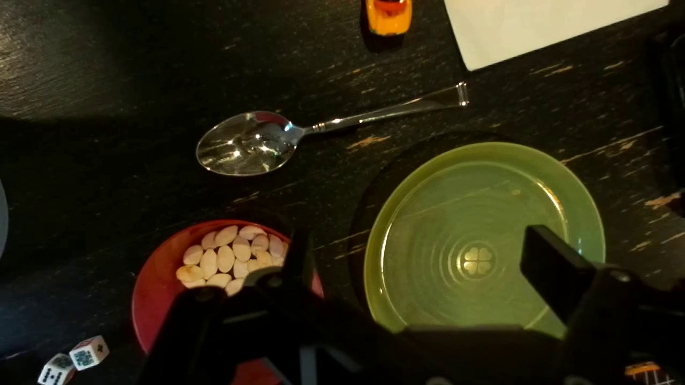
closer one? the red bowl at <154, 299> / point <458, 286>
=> the red bowl at <154, 299>
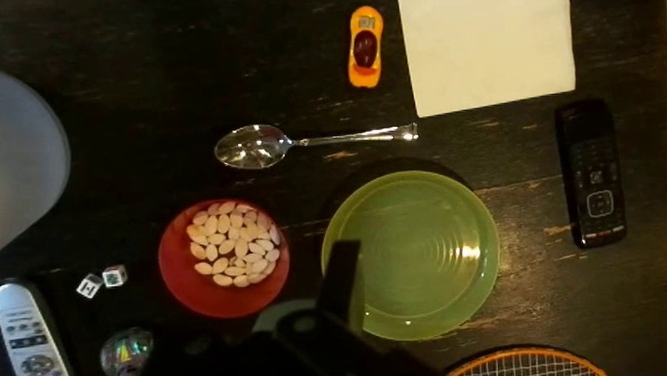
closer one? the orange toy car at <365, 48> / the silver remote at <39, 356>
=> the orange toy car
